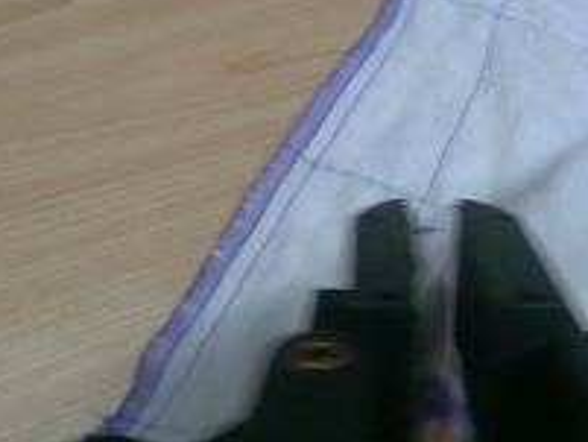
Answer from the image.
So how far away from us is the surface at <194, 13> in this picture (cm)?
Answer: 23.2
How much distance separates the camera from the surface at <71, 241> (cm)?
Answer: 17.6
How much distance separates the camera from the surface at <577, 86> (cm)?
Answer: 21.1
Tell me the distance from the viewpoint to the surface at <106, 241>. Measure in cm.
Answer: 17.6
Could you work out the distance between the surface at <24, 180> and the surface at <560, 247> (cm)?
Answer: 15.1
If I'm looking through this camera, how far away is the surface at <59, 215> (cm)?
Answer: 18.0
